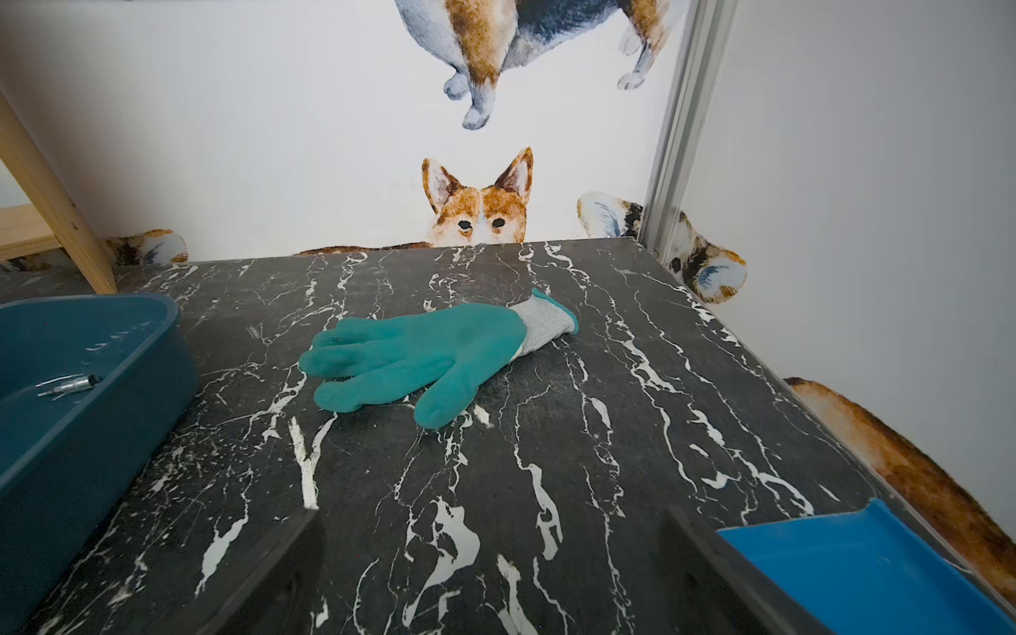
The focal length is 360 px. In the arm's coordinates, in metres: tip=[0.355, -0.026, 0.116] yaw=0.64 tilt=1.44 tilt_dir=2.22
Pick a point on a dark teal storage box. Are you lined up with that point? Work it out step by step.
Dark teal storage box: at (79, 442)
Spot straight below the gripper: below the image
Offset right in the image ~ -0.212 m
Offset up in the image ~ 0.064 m
Image right, in the arm's axes = (cos(yaw), sin(yaw)) = (cos(0.64), sin(0.64)) = (0.802, 0.597)
Image up, in the arm's axes = (-sin(yaw), cos(yaw)) = (-0.597, 0.802)
Move = offset right * image right + offset up * image up = -0.212 * (0.802, 0.597) + 0.064 * (-0.597, 0.802) = (-0.208, -0.075) m
New position = tip + move = (0.355, -0.026) + (-0.208, -0.075) = (0.147, -0.101) m
Distance to move = sqrt((-0.208)**2 + (-0.075)**2) = 0.221 m
Lined up (within 0.02 m)? 0.221 >= 0.02, so no
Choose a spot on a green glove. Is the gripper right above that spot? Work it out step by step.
Green glove: at (450, 347)
Spot straight below the gripper: below the image
Offset right in the image ~ -0.039 m
Offset up in the image ~ 0.179 m
Image right, in the arm's axes = (cos(yaw), sin(yaw)) = (cos(0.64), sin(0.64)) = (0.802, 0.597)
Image up, in the arm's axes = (-sin(yaw), cos(yaw)) = (-0.597, 0.802)
Move = offset right * image right + offset up * image up = -0.039 * (0.802, 0.597) + 0.179 * (-0.597, 0.802) = (-0.138, 0.120) m
New position = tip + move = (0.355, -0.026) + (-0.138, 0.120) = (0.217, 0.094) m
Distance to move = sqrt((-0.138)**2 + 0.120**2) = 0.183 m
Lined up (within 0.02 m)? 0.183 >= 0.02, so no
